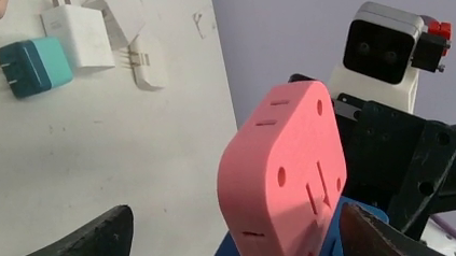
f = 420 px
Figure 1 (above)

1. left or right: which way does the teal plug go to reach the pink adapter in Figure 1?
right
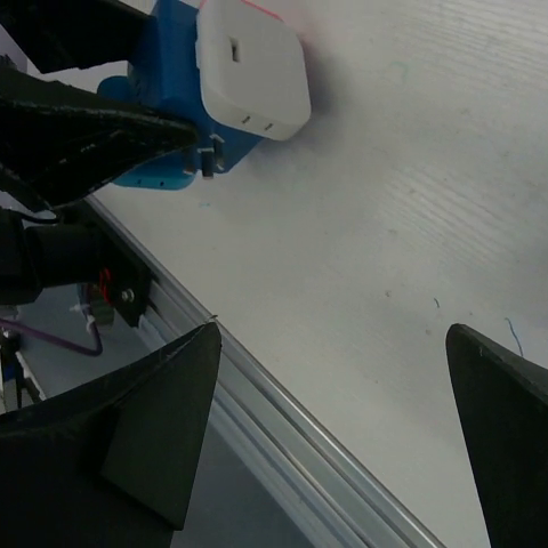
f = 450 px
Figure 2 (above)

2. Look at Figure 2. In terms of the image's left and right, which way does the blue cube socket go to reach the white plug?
right
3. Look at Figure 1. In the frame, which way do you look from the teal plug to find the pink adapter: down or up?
down
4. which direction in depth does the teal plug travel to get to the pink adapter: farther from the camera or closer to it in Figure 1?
closer
